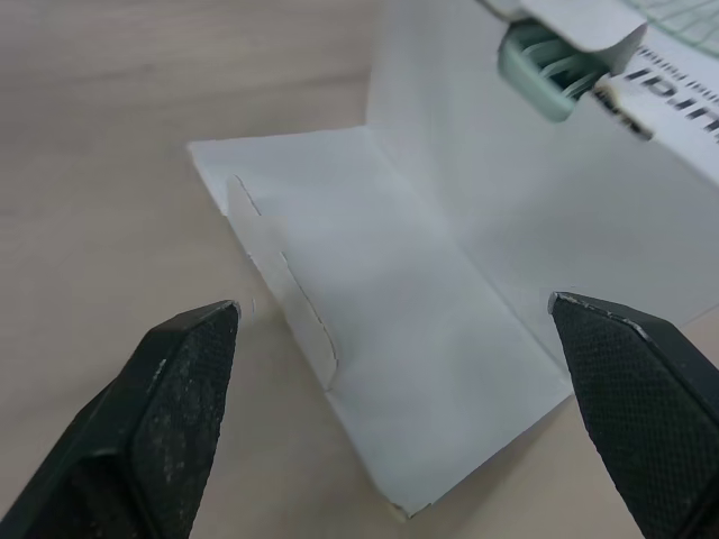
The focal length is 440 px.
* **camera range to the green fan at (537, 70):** 11.7 centimeters
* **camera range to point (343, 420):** 14.4 centimeters
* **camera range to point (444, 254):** 18.1 centimeters
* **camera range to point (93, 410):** 6.0 centimeters
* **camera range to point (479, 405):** 15.1 centimeters
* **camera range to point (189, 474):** 7.0 centimeters
